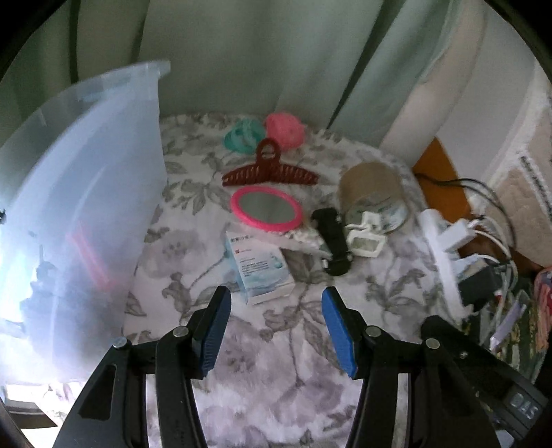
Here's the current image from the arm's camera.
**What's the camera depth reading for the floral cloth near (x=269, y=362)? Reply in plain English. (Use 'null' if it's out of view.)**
It's about 6.3 inches away.

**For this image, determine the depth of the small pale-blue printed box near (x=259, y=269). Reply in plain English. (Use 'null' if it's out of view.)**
Looks like 7.3 inches.

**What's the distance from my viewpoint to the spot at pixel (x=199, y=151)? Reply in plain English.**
The camera is 12.0 inches from the spot at pixel (x=199, y=151).

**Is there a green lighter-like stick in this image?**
no

